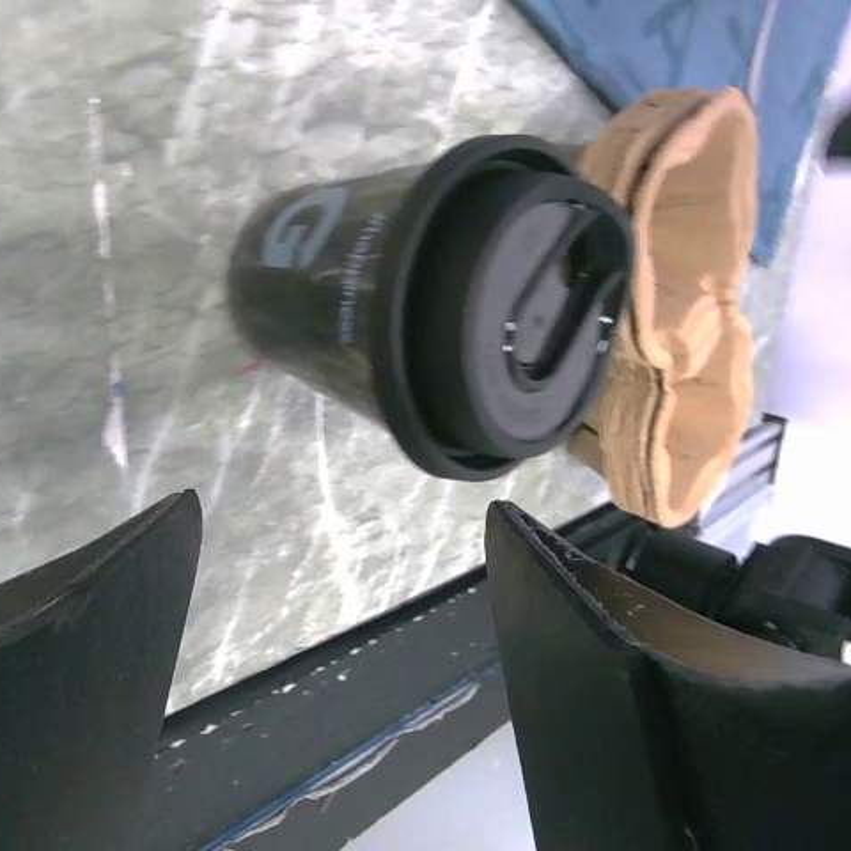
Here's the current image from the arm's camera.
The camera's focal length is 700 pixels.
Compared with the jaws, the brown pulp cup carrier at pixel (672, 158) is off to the right.
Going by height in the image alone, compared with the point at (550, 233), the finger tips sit lower.
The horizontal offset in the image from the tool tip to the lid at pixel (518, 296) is 0.04 metres right.
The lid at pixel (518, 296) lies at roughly 0.16 metres from the camera.
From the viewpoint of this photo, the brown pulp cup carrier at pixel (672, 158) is 0.26 metres away.
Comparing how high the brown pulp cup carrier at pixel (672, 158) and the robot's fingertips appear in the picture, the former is higher.
